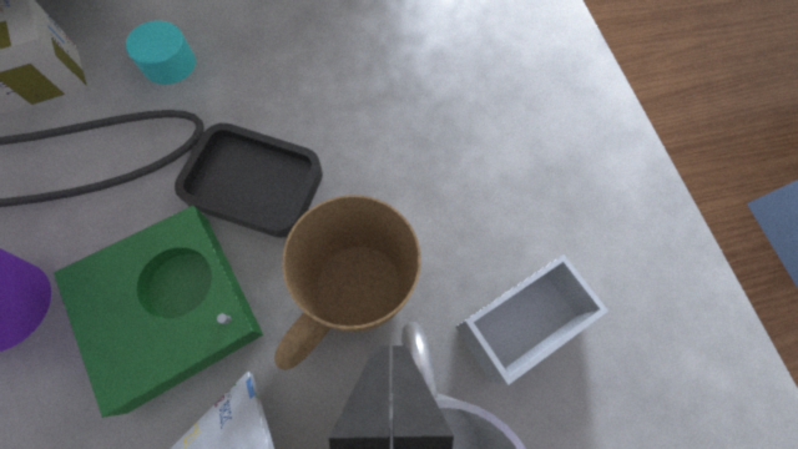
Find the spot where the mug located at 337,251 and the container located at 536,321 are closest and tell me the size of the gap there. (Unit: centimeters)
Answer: 3.6 centimeters
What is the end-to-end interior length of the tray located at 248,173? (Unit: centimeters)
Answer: 7.8 centimeters
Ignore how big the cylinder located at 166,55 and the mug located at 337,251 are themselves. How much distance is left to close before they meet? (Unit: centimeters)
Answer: 19.0 centimeters
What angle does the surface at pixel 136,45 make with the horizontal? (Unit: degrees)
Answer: 0°
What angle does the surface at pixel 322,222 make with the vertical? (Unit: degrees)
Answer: 3°
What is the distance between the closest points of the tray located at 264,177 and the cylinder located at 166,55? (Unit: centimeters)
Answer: 6.4 centimeters
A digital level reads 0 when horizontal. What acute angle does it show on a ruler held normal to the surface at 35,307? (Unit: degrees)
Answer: 7°
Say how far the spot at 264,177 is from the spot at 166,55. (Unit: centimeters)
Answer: 12.2 centimeters
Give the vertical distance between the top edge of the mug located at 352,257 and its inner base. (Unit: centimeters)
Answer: 7.1 centimeters
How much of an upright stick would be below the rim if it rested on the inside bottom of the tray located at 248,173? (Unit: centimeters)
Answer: 1.0 centimeters
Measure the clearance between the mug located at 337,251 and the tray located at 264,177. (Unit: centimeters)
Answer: 2.9 centimeters
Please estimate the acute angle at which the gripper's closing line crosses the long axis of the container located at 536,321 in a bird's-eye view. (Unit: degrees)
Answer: 32°
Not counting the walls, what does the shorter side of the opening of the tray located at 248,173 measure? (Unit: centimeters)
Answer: 5.5 centimeters
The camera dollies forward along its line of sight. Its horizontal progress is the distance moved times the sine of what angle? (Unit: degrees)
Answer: 21°
